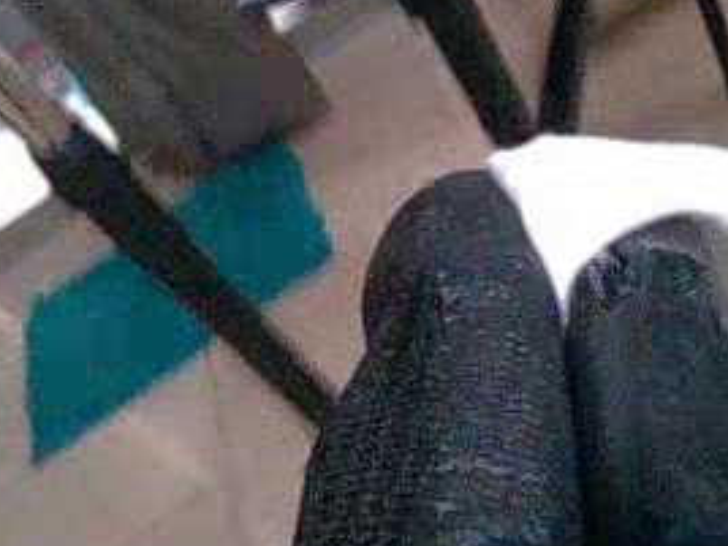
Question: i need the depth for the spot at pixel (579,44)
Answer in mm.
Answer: Depth: 728 millimeters.

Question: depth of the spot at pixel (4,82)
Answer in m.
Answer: Estimated at 0.45 meters.

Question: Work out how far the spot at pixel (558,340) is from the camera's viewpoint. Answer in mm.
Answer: The camera is 74 millimeters from the spot at pixel (558,340).

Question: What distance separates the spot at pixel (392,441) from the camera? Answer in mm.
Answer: About 66 millimeters from the camera.

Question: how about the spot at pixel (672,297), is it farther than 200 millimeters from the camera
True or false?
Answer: False

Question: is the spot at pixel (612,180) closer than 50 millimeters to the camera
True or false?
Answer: False

